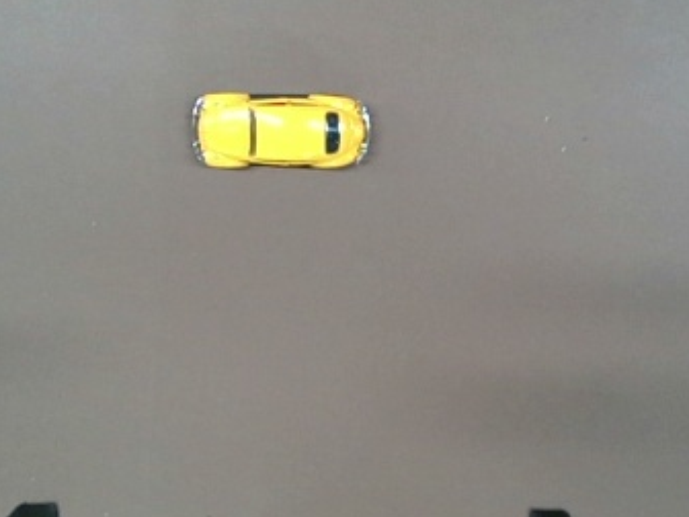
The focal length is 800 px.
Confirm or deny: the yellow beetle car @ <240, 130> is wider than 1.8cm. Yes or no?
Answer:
Yes.
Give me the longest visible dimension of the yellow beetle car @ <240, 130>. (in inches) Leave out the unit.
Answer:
4.5
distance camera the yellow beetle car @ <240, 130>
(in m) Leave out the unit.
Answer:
0.501
